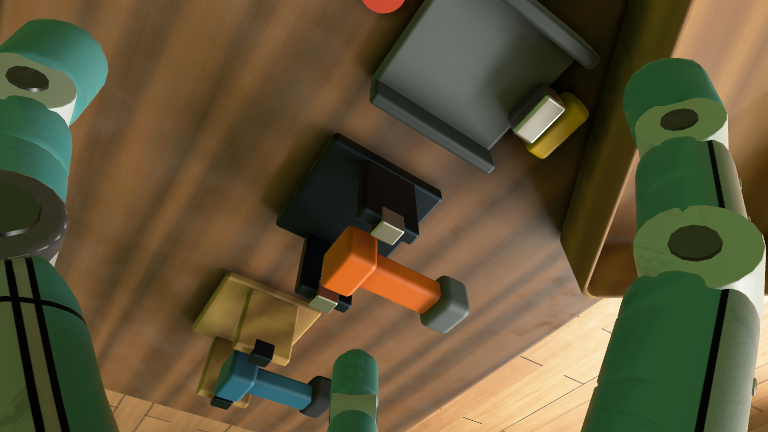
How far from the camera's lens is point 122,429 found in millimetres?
2383

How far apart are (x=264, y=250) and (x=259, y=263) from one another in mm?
20

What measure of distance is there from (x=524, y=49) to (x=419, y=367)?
0.41 meters

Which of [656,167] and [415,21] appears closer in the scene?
[656,167]

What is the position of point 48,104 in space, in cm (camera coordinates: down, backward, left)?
(-1.8, -7.4, 5.3)

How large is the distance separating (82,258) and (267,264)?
0.18 meters

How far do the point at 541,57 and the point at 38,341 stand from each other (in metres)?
0.34

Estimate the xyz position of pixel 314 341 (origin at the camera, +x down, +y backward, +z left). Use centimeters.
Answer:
(15.0, -56.1, 8.3)

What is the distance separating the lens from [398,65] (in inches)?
12.97

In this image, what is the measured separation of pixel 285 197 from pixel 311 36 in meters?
0.15

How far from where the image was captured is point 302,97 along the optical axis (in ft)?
1.18

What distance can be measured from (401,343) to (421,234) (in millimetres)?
177

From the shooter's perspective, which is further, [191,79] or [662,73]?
[191,79]

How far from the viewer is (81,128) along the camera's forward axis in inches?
14.86

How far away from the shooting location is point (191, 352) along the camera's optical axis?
57.6 centimetres

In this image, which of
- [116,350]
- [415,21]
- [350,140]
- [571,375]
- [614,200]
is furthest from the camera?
[571,375]

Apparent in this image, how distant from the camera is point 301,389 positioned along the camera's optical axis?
19.01 inches

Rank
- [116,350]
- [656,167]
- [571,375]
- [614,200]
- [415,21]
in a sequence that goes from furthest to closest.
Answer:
1. [571,375]
2. [116,350]
3. [614,200]
4. [415,21]
5. [656,167]

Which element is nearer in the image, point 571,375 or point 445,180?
point 445,180

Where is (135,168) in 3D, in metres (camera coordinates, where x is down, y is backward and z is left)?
(-0.041, -0.402, 0.214)

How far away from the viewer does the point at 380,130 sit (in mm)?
378

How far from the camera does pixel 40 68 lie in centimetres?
7.8

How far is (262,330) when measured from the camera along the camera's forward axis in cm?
45.3
